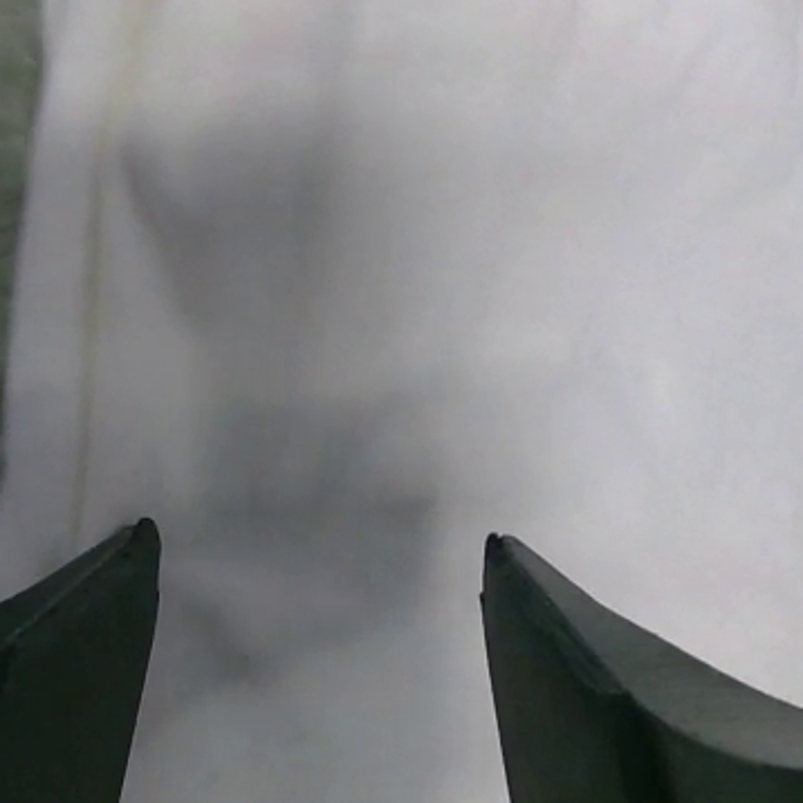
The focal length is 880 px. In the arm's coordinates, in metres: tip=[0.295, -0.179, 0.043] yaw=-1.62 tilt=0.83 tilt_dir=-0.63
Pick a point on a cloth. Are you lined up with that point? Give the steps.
Cloth: at (629, 236)
Going straight down, the gripper lands at: (269, 519)
Offset right in the image ≈ 0.080 m
Offset up in the image ≈ 0.053 m
Image right, in the arm's axes = (cos(yaw), sin(yaw)) = (cos(-1.62), sin(-1.62)) = (-0.049, -0.999)
Image up, in the arm's axes = (-sin(yaw), cos(yaw)) = (0.999, -0.049)
Move = offset right × image right + offset up × image up = 0.080 × (-0.049, -0.999) + 0.053 × (0.999, -0.049) = (0.049, -0.083) m
New position = tip + move = (0.295, -0.179) + (0.049, -0.083) = (0.344, -0.262) m
Distance to move = √(0.049² + (-0.083)²) = 0.096 m
Lined up (within 0.02 m)? 0.096 ≥ 0.02, so no
